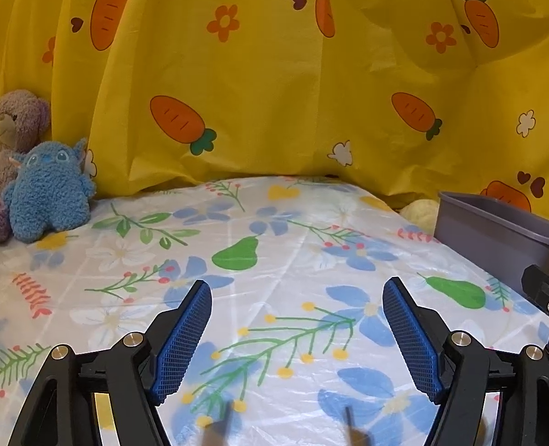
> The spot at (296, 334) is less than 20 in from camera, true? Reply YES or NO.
YES.
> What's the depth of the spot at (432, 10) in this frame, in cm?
Roughly 42.9 cm from the viewpoint.
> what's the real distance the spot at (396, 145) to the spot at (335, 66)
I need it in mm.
My estimate is 280 mm.
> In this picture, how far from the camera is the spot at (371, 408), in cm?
Somewhere near 16.6 cm.
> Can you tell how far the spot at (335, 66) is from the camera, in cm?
46.2 cm.
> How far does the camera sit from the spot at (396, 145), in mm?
Looks like 636 mm.
